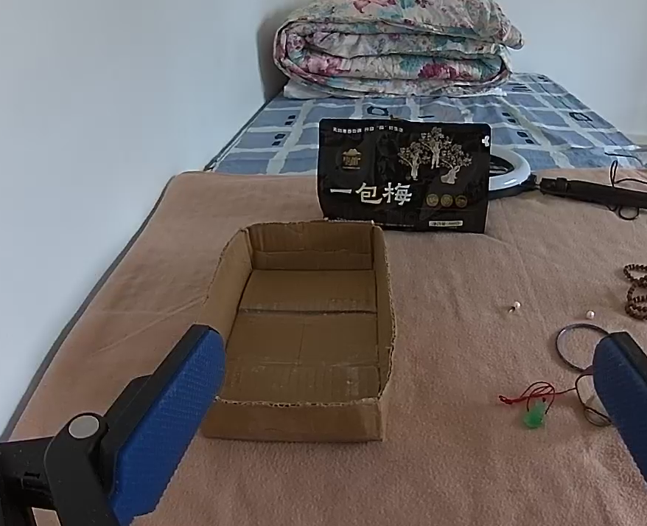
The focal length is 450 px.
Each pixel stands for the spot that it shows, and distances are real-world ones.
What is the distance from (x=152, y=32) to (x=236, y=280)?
1.498 feet

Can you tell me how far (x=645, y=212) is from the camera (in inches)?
23.87

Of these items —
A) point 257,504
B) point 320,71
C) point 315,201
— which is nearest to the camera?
point 257,504

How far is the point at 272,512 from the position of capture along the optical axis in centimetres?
31.3

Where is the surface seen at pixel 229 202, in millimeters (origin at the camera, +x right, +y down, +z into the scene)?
(-156, -95, 732)

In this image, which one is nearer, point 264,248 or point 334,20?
point 264,248

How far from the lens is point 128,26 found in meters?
0.580

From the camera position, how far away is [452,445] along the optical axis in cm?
34.5

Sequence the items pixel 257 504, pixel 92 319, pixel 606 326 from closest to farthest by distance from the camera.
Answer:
pixel 257 504, pixel 606 326, pixel 92 319

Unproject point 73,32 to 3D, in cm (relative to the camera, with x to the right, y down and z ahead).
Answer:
(-33.2, -27.0, 45.8)

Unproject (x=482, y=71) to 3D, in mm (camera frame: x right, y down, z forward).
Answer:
(472, -580, 1230)

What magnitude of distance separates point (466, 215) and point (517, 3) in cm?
140.0

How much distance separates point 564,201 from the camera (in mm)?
662

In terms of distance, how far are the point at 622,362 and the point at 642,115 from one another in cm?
216.8

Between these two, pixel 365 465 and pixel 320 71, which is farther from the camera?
pixel 320 71

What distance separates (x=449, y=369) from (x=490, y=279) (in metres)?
0.157

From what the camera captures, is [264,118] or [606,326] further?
[264,118]

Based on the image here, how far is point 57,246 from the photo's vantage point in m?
0.492

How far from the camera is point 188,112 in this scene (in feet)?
2.740

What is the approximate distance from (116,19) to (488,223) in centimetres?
62.9

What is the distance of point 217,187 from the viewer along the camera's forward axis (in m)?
0.766

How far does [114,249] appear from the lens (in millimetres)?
620

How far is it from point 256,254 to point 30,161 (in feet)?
0.988
